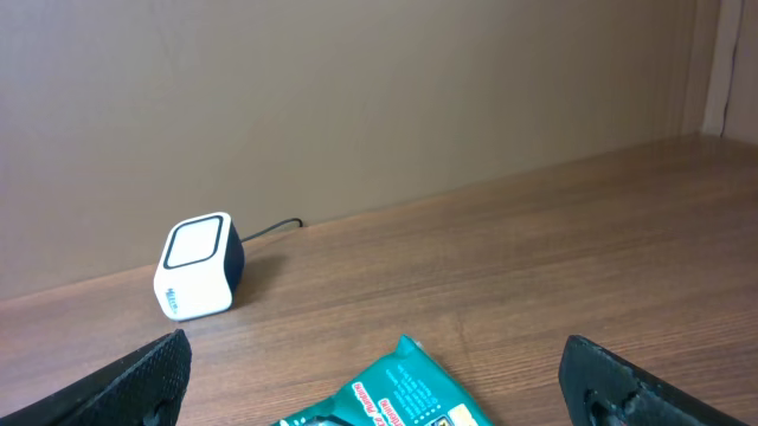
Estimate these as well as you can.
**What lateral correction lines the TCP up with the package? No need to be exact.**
Right 20 mm.

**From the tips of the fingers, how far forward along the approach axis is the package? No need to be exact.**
120 mm.

